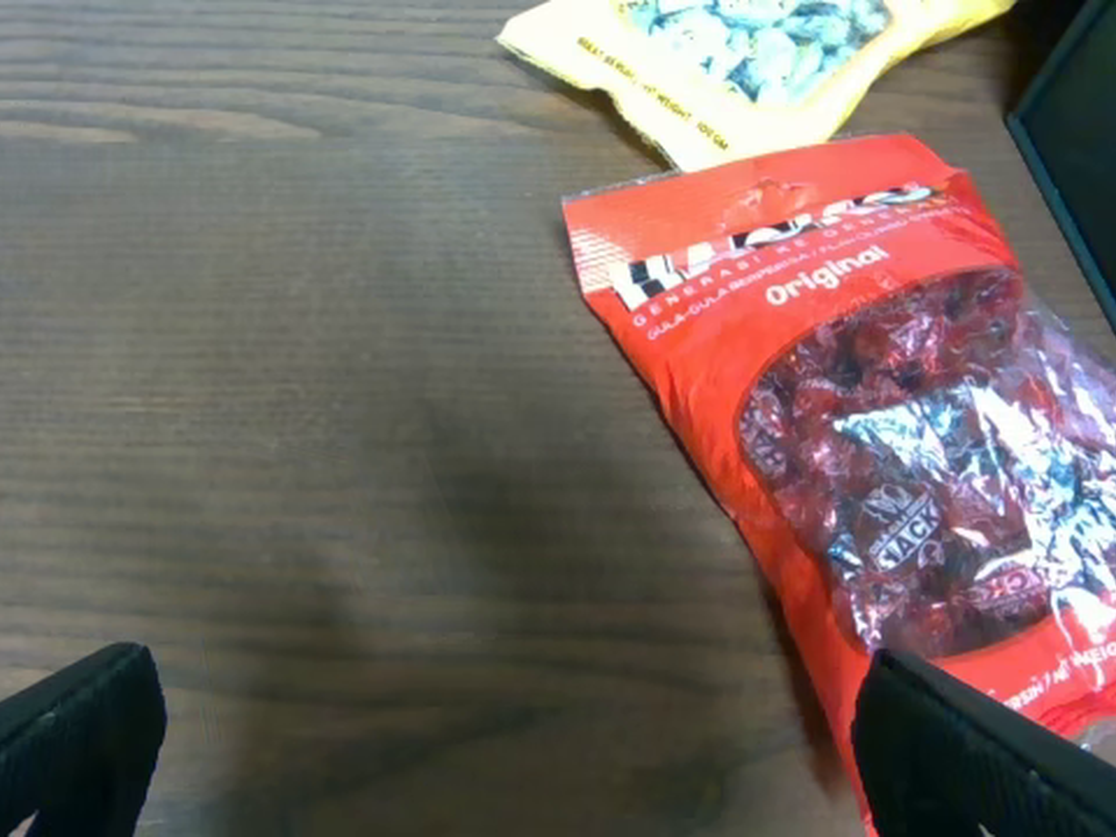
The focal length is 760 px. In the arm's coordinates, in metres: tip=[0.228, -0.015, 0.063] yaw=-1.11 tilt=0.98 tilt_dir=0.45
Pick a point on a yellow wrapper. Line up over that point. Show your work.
Yellow wrapper: pixel (738, 77)
Spot straight below the gripper: (489, 754)
Error right in the picture ≈ 0.076 m
Error up in the picture ≈ 0.196 m
Picture right, in the arm's axes = (cos(yaw), sin(yaw)) = (cos(-1.11), sin(-1.11)) = (0.445, -0.896)
Picture up, in the arm's axes = (-sin(yaw), cos(yaw)) = (0.896, 0.445)
Move = error right · picture right + error up · picture up = 0.076 · (0.445, -0.896) + 0.196 · (0.896, 0.445) = (0.209, 0.019) m
Goal = tip + move = (0.228, -0.015) + (0.209, 0.019) = (0.437, 0.004) m
Length of the move = √(0.209² + 0.019²) = 0.210 m
Already lined up (within 0.02 m)? 0.210 ≥ 0.02, so no
